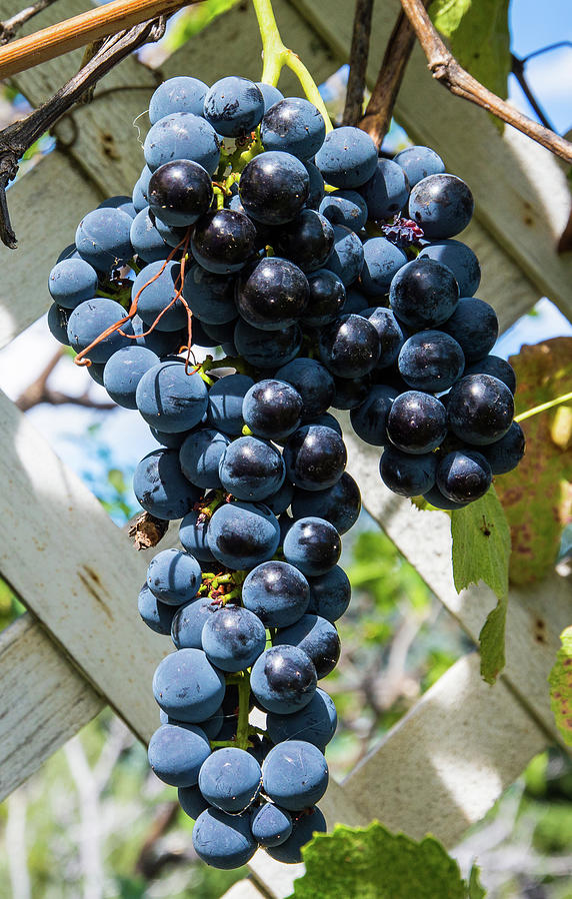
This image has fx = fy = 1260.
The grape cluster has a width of 10.5 cm.
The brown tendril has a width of 2.3 cm.
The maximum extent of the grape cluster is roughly 17.8 cm.
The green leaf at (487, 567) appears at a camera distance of 35.5 cm.
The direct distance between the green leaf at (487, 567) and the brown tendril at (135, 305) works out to 12.8 cm.
